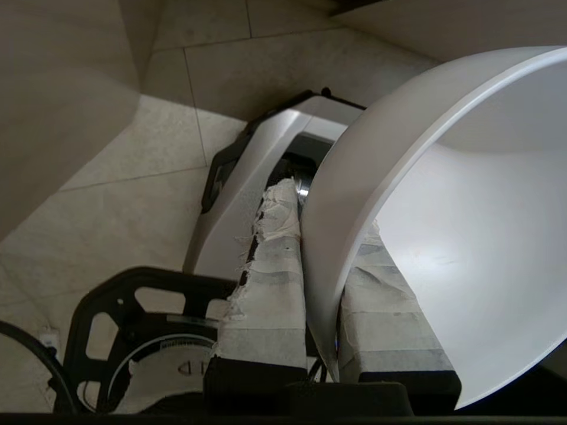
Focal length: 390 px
1. what is distance of the dish at pixel (x=490, y=206) to the camera
Tell me briefly.
Looks like 15.0 centimetres.
2. Now determine: the spot at (x=16, y=50) or the spot at (x=545, y=20), which is farther from the camera? Tell me briefly.
the spot at (x=545, y=20)
3. depth from camera for the spot at (x=104, y=224)
Answer in a sentence.
I'd estimate 115.8 centimetres.
4. What's the distance between the spot at (x=512, y=203) and the dish at pixel (x=490, y=206)? Answer in a sentence.
It comes to 0.8 centimetres.
5. Going by depth from the camera, is the spot at (x=512, y=203) the nearer one relative to the spot at (x=123, y=176)? Yes or no?
Yes.
